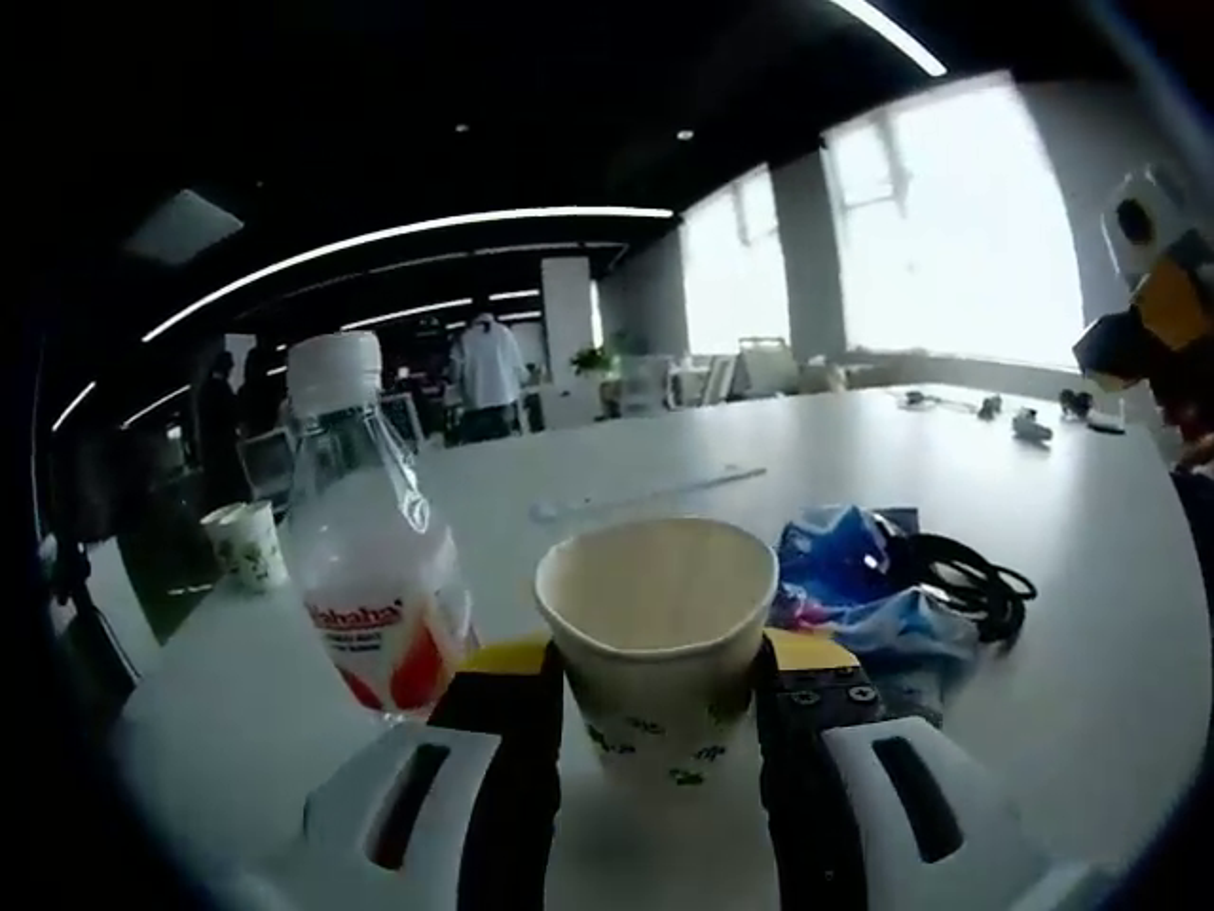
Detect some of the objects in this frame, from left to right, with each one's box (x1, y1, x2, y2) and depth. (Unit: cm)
- clear plastic bottle: [285, 332, 474, 712], 8.6 cm
- white coat: [453, 317, 525, 410], 247.5 cm
- white plastic stick: [531, 465, 766, 522], 43.9 cm
- green potted plant: [569, 345, 611, 376], 347.5 cm
- blue plastic package: [770, 505, 979, 716], 22.6 cm

